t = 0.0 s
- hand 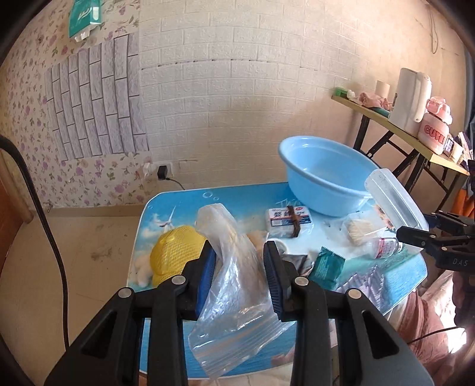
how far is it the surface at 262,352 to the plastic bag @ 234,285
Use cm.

14.6

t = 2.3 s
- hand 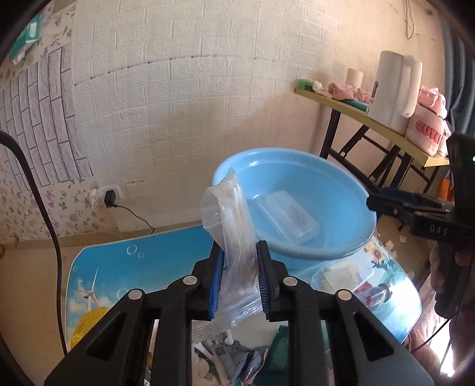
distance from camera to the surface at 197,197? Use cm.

85.7

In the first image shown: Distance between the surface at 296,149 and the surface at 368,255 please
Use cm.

29.6

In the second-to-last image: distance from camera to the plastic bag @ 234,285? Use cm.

10.3

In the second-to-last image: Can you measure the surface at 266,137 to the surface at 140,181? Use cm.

70.5

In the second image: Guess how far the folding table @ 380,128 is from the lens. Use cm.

33.2

